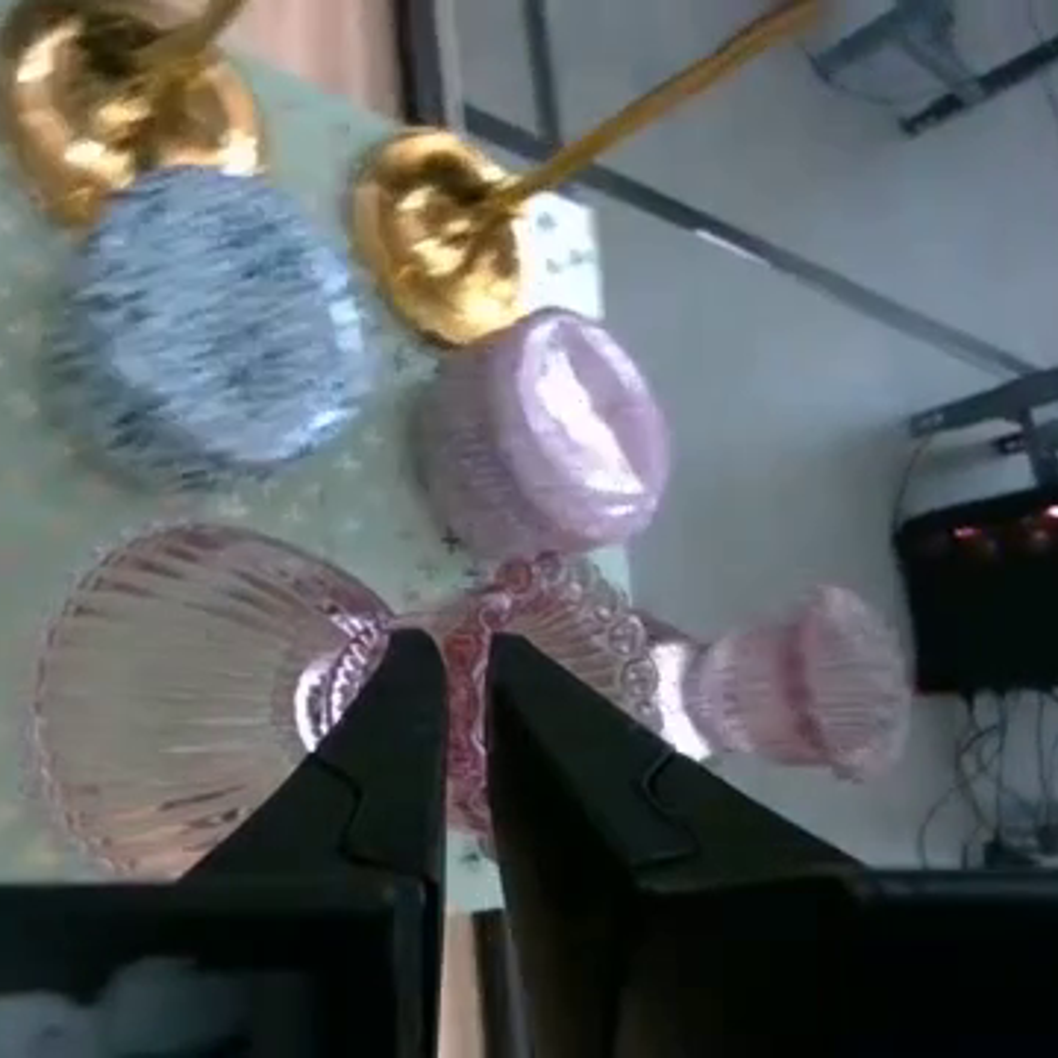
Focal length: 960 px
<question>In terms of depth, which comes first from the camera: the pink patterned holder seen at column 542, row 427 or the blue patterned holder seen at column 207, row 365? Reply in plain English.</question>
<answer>Going with the blue patterned holder.</answer>
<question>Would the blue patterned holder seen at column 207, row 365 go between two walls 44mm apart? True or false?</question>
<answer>False.</answer>
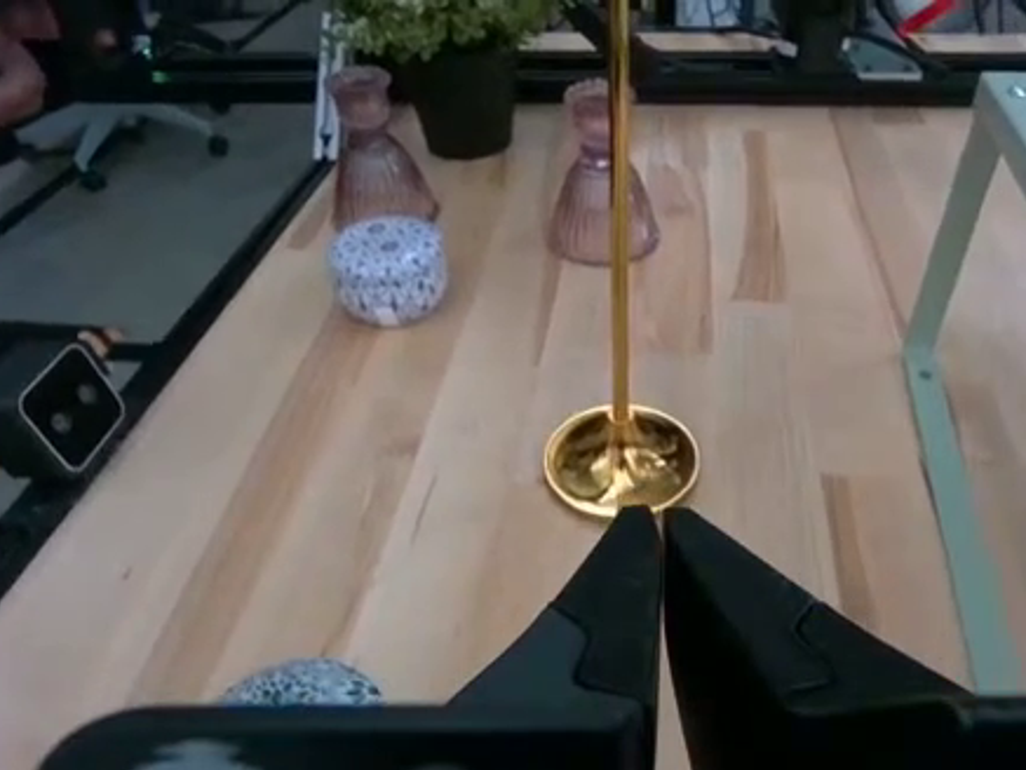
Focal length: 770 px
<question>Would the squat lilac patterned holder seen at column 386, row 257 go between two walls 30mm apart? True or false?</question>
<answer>False.</answer>
